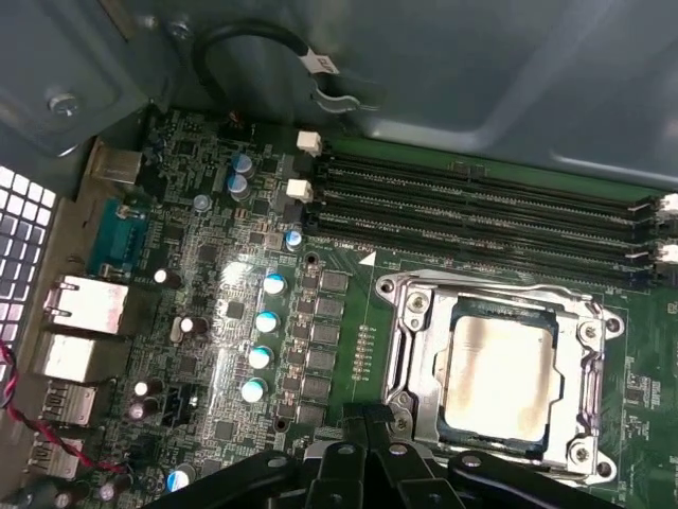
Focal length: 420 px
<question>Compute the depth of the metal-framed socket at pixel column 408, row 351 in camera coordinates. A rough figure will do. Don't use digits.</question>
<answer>seventeen centimetres</answer>
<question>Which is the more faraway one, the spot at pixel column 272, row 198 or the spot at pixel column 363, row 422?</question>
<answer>the spot at pixel column 272, row 198</answer>
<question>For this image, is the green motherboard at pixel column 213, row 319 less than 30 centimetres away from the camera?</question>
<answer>yes</answer>
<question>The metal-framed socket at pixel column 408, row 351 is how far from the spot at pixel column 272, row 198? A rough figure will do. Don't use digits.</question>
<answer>eight centimetres</answer>
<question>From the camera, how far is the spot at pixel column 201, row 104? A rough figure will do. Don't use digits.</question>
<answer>eighteen centimetres</answer>
